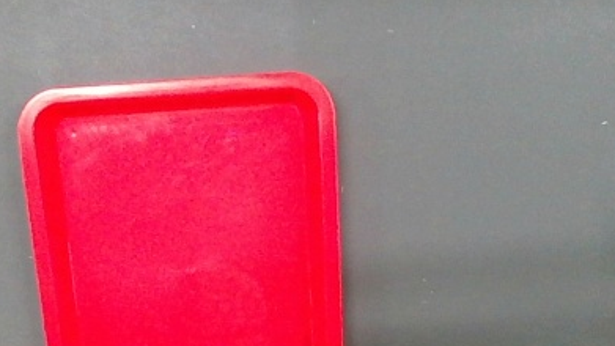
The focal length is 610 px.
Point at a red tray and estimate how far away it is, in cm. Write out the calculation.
Position in the image: (181, 198)
Endpoints: (39, 275), (338, 253)
Apparent size = sqrt((338 - 39)^2 + (275 - 253)^2) = 300 px
Physical size: about 26.5 cm
Distance from the camera = focal length * physical size / apparent size = 610 * 26.5 / 300 = 53.9 cm
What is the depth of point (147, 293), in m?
0.562
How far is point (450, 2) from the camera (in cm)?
51.4
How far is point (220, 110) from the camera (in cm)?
52.9
